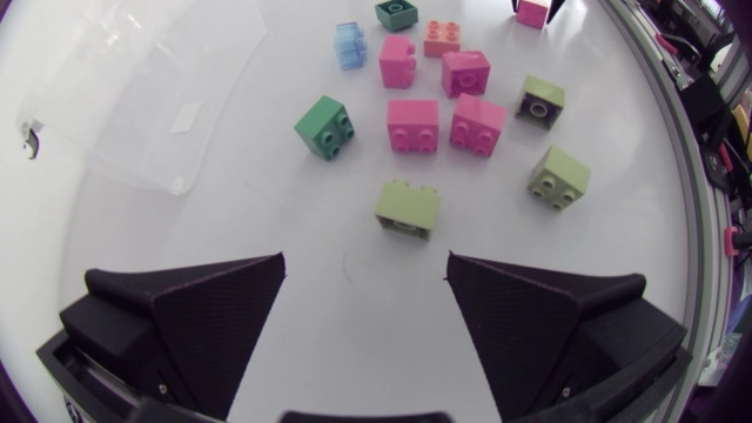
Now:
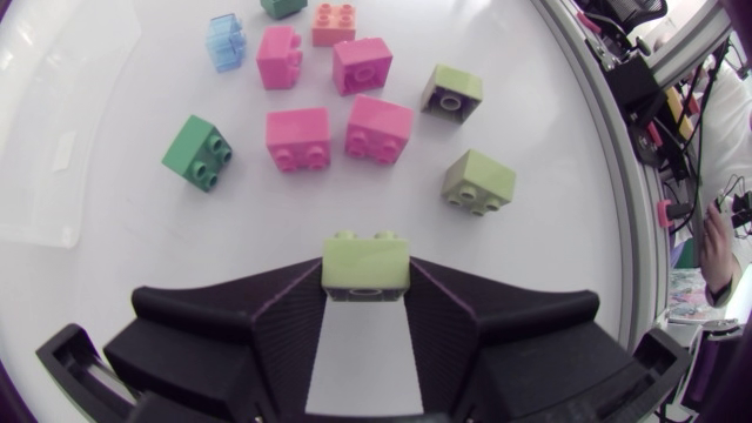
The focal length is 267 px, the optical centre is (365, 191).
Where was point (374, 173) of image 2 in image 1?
[472, 163]
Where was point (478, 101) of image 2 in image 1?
[561, 108]
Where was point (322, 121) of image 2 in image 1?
[433, 110]
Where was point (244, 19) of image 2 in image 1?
[365, 28]
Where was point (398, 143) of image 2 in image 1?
[493, 135]
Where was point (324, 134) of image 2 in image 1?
[435, 120]
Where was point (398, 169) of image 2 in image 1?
[492, 163]
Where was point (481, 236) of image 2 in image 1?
[558, 230]
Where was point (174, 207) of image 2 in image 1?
[295, 170]
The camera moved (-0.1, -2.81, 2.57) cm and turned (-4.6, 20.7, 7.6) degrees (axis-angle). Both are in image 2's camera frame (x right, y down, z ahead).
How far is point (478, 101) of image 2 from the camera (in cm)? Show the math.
Same point in image 1: (561, 108)
Lens distortion: too large to triangulate
Depth by eye ≈ 14.6 cm
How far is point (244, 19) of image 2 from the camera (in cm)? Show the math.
Same point in image 1: (365, 28)
Lens distortion: too large to triangulate
Depth by eye ≈ 18.2 cm
